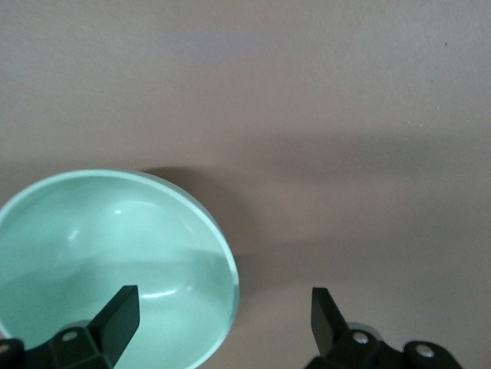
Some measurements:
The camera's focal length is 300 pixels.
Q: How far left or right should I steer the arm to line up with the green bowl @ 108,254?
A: 84 mm to the left
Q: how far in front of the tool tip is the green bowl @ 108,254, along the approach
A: 40 mm
